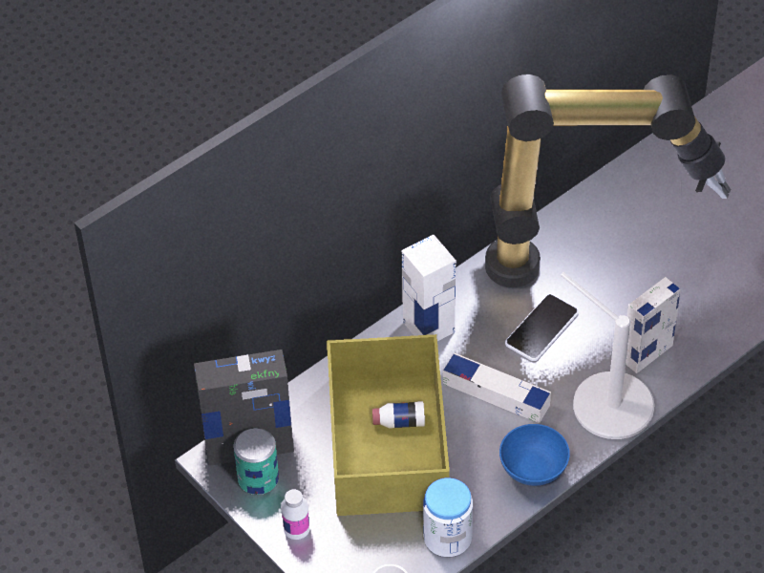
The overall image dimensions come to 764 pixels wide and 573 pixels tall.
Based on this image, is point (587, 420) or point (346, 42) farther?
point (346, 42)

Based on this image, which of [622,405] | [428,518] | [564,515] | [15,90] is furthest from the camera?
[15,90]

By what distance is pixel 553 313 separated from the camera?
405.0 centimetres

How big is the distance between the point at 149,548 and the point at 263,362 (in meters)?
0.793

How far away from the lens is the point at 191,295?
3892 millimetres

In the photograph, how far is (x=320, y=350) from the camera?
14.181 ft

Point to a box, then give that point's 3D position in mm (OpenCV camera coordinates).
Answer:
(497, 388), at (210, 186, 3899)

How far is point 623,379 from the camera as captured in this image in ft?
12.606

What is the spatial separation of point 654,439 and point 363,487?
1087 millimetres

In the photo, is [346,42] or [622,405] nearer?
[622,405]

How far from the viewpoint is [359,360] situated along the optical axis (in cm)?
392.2

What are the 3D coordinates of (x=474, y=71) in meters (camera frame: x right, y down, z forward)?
(0.176, -0.411, 4.077)

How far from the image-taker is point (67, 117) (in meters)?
5.246

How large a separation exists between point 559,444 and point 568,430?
0.062 meters

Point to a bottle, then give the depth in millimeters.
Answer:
[295,515], 3699 millimeters

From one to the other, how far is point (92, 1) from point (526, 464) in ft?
7.258

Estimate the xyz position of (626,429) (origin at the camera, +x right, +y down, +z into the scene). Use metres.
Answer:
(0.444, 0.259, 3.872)

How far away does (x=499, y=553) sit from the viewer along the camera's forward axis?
14.561 feet

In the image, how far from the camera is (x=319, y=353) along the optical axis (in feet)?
14.203
